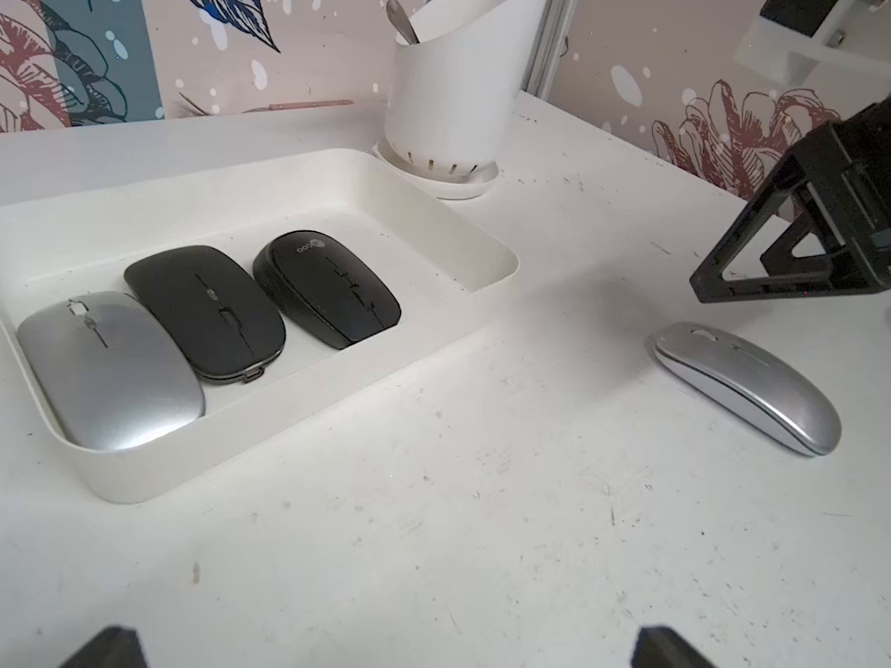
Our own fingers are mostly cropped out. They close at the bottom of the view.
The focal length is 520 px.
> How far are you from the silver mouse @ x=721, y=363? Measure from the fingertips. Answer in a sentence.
The gap from the gripper tips to the silver mouse @ x=721, y=363 is around 12.2 inches.
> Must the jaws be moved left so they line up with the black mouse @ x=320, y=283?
yes
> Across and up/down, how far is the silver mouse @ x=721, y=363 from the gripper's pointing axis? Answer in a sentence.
The gripper should go 8.1 inches to the right and 2.4 inches down.
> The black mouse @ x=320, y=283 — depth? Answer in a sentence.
From the viewpoint of this photo, the black mouse @ x=320, y=283 is 12.1 inches away.
